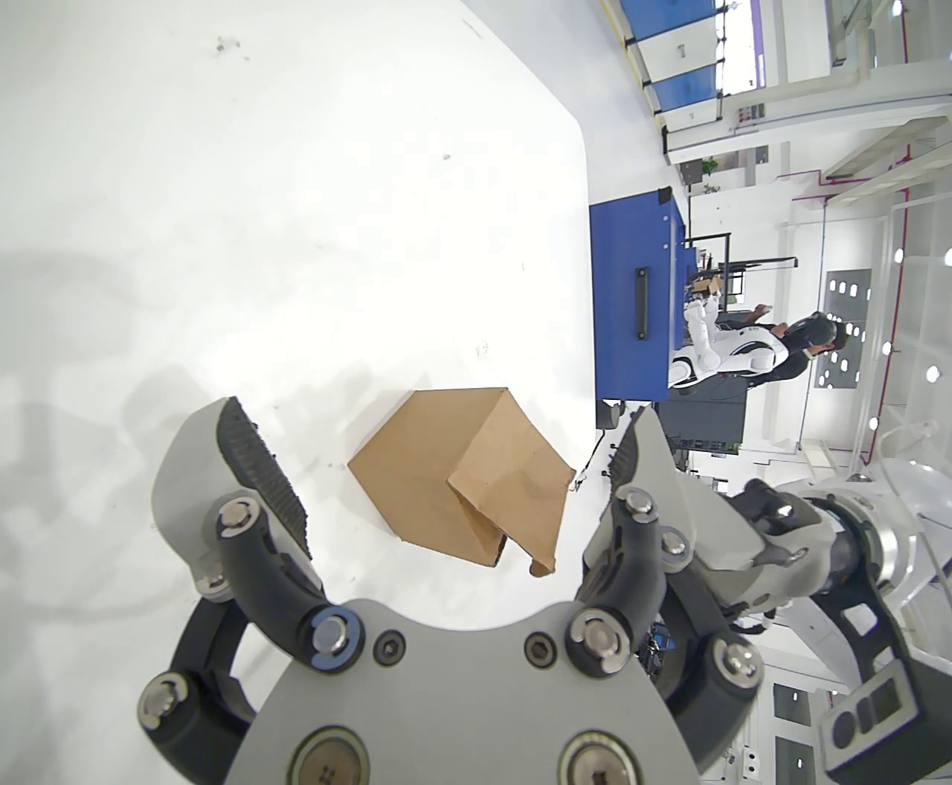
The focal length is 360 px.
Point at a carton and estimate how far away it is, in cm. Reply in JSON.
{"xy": [445, 476], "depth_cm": 18.2}
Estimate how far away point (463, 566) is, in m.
0.344
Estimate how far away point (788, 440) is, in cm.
559.7
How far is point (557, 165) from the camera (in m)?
0.488
